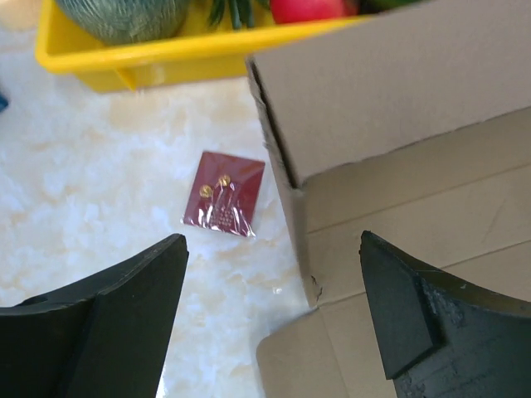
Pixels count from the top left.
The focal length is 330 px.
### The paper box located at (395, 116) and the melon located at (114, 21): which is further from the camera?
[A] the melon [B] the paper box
A

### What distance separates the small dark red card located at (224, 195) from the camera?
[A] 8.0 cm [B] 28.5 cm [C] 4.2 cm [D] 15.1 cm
B

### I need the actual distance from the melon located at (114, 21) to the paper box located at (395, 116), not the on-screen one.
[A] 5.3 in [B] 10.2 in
B

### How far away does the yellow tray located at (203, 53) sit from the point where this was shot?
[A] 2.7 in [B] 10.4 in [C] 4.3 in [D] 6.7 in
B

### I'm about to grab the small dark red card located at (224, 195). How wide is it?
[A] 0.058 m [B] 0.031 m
A

